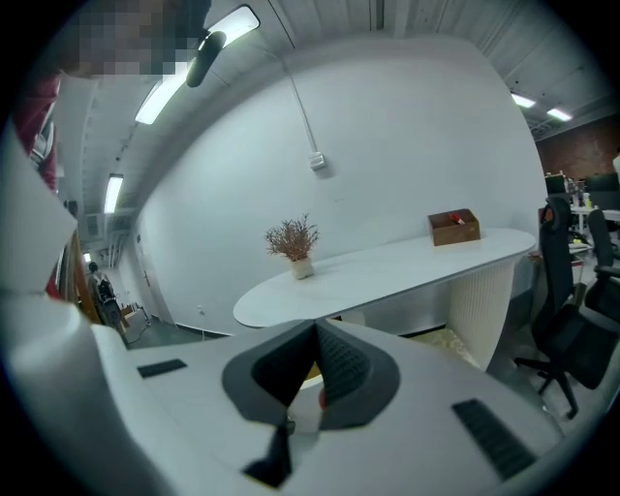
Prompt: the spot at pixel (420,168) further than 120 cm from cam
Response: No.

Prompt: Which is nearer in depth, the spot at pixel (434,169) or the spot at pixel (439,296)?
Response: The spot at pixel (434,169).

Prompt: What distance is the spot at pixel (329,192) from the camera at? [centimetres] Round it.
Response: Approx. 85 cm.

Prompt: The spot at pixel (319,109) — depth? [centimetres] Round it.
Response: Approx. 77 cm.

